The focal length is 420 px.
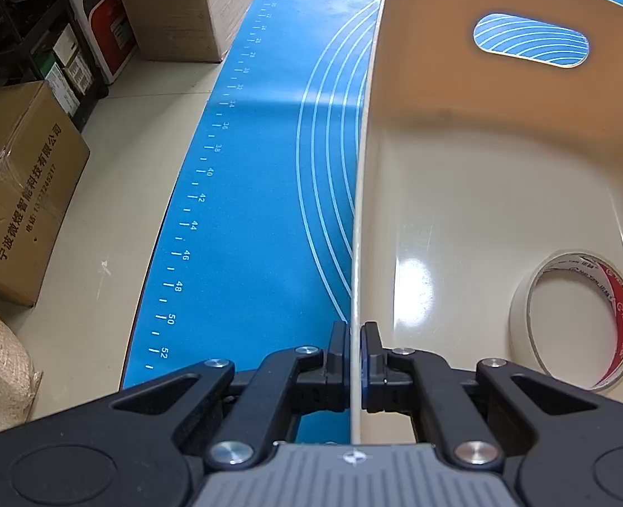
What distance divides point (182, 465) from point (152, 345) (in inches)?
6.79

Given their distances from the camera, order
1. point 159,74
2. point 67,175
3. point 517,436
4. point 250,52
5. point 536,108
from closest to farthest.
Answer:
point 517,436
point 536,108
point 250,52
point 67,175
point 159,74

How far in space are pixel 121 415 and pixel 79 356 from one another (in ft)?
2.474

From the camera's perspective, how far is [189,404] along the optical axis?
0.243 ft

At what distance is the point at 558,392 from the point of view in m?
0.069

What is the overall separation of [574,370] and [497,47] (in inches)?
11.16

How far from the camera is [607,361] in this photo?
7.62 inches

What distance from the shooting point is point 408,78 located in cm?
24.7

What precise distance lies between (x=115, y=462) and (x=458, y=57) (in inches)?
10.51

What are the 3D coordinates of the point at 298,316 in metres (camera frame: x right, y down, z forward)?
(-0.007, 0.033, 0.216)

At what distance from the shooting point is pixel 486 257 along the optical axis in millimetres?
228

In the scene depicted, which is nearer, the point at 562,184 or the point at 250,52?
the point at 562,184

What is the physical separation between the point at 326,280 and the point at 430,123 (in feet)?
0.440

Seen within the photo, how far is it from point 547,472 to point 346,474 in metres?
0.030

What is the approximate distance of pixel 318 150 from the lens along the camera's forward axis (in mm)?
262

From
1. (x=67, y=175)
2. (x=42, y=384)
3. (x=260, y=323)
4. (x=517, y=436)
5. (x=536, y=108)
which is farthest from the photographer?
(x=67, y=175)

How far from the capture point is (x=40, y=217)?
0.719 metres

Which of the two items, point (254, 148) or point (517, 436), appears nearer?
point (517, 436)

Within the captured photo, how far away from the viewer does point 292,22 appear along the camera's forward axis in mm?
327

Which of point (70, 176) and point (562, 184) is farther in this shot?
point (70, 176)

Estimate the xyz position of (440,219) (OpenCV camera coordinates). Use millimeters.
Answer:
(77, -20, 241)

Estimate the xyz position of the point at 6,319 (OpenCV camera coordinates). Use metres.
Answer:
(-0.656, 0.148, 0.709)

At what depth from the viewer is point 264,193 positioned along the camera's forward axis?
25.1 cm
